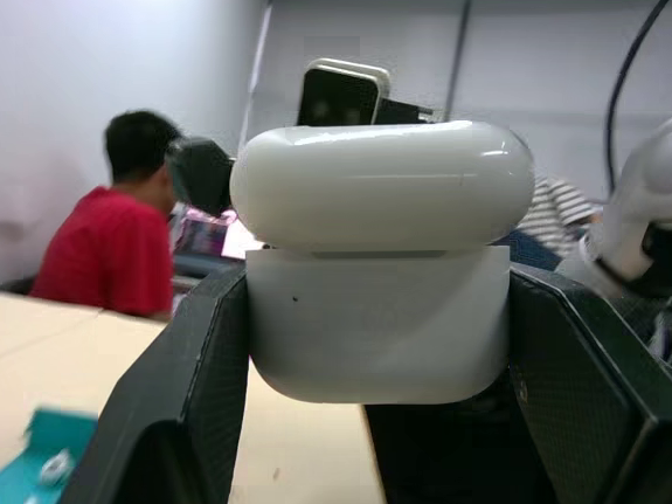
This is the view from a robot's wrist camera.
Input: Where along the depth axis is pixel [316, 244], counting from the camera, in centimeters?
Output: Looks like 8.3 centimeters.
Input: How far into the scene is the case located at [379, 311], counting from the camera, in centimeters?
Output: Estimated at 8.7 centimeters.
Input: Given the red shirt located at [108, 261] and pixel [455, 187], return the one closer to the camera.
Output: Pixel [455, 187] is closest.
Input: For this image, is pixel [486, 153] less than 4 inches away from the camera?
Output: yes
